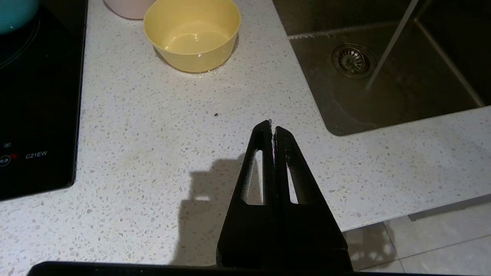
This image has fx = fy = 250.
Q1. Would cropping away the right half of the photo leave the drain in it?
A1. no

Q2. To move the drain farther from the middle of the picture, which way would it have to go, left or right?
A2. right

